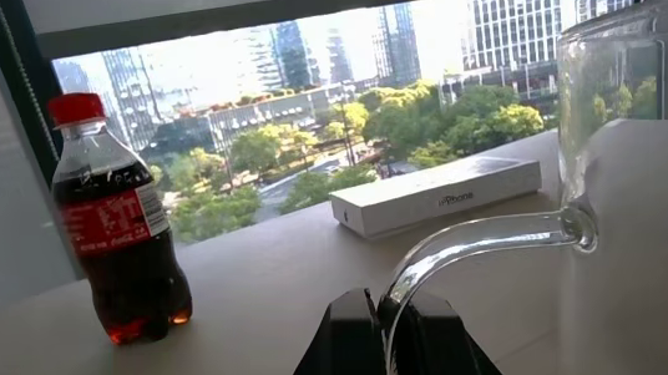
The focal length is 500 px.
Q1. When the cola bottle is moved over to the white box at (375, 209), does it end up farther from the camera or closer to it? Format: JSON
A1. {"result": "farther"}

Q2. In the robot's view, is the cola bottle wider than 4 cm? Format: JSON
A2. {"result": true}

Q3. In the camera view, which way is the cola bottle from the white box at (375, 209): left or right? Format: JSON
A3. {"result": "left"}

